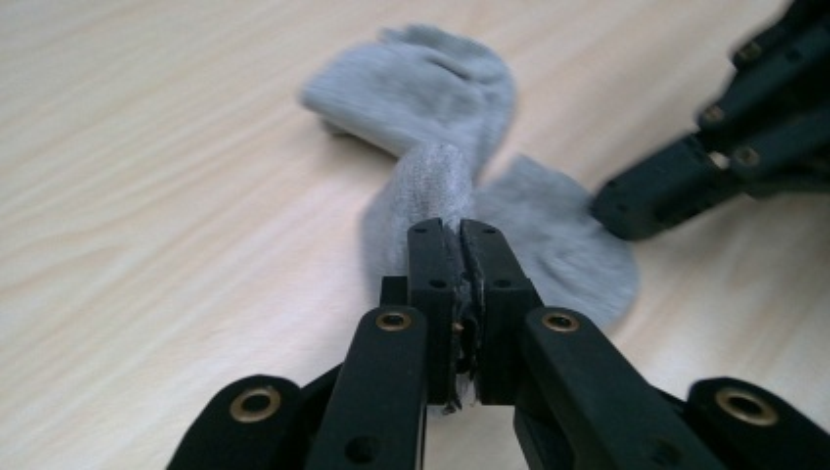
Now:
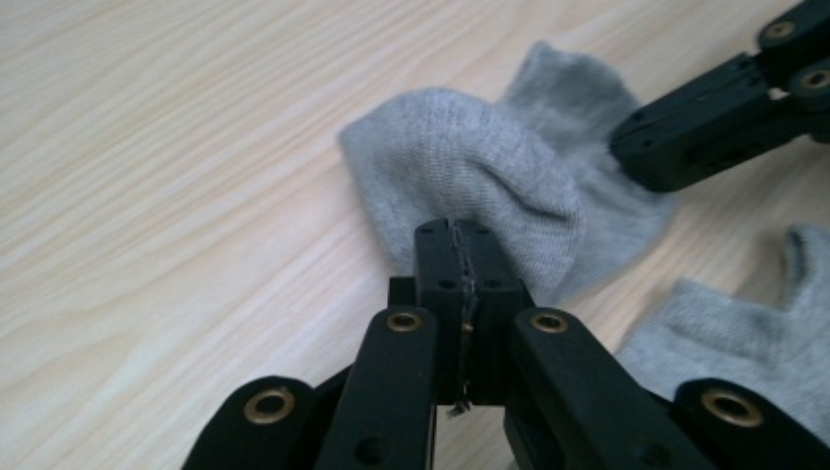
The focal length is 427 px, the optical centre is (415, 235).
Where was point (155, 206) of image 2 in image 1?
[136, 163]
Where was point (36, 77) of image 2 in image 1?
[38, 72]
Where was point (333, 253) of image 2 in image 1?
[273, 192]
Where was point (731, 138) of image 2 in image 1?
moved
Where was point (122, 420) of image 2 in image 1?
[106, 303]
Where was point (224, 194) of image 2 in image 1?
[191, 155]
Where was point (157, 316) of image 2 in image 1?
[135, 236]
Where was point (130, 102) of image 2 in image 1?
[117, 91]
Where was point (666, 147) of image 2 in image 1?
moved
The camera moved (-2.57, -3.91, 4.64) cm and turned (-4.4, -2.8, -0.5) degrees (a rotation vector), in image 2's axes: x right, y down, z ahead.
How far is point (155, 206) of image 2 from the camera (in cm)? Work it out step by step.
Same point in image 1: (136, 163)
Lens distortion: small
With the camera's turn undone = (136, 163) rotated by (4.4, 2.8, 0.5) degrees = (162, 129)
Shift in y = 129 - 206 = -77 px
Pixels from centre = 129 - 235 = -106 px
Depth = (focal length * move down - pixels from centre * move ahead) / shift = (427 * (-3.91) - (-106) * 4.64) / (-77) = (-1669.57 - (-491.84)) / (-77) = -1177.73 / (-77) = 15.3 cm
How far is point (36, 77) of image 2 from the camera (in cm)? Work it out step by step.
Same point in image 1: (38, 72)
Lens distortion: small
With the camera's turn undone = (38, 72) rotated by (4.4, 2.8, 0.5) degrees = (64, 38)
Shift in y = 38 - 77 = -39 px
Pixels from centre = 38 - 235 = -197 px
Depth = (focal length * move down - pixels from centre * move ahead) / shift = (427 * (-3.91) - (-197) * 4.64) / (-39) = (-1669.57 - (-914.08)) / (-39) = -755.49 / (-39) = 19.4 cm
